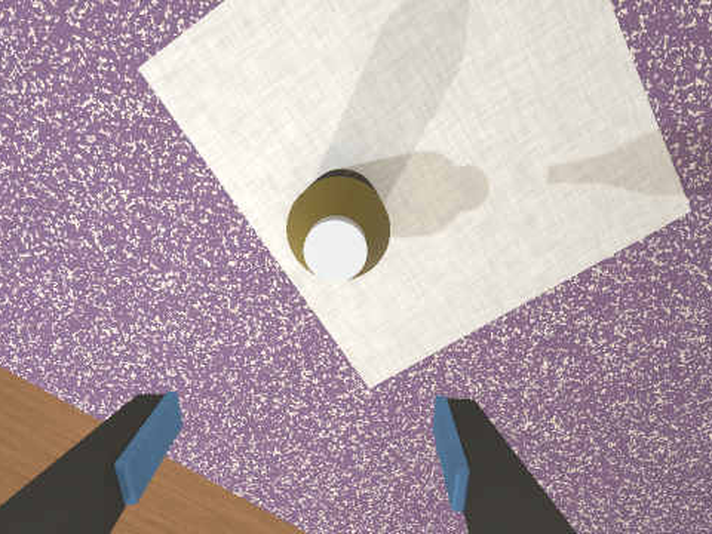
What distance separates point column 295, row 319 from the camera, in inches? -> 14.3 inches
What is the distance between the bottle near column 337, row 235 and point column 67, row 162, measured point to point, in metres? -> 0.275 metres
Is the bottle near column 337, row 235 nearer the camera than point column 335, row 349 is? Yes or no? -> yes
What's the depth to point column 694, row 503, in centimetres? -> 43.1 centimetres
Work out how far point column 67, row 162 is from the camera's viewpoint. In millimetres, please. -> 320 millimetres
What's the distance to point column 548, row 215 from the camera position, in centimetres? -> 33.7 centimetres
